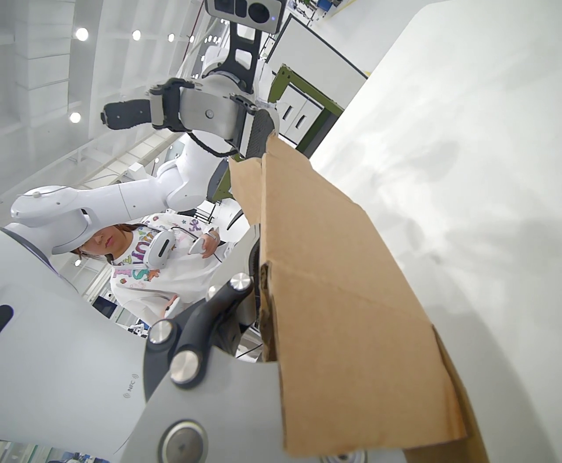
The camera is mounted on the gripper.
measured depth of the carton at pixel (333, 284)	0.07 m
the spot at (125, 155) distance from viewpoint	4.56 m
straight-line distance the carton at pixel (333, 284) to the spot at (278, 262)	0.02 m
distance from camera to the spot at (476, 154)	0.19 m
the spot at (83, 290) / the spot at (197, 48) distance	5.59 m
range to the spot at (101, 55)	3.31 m
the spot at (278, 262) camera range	0.07 m
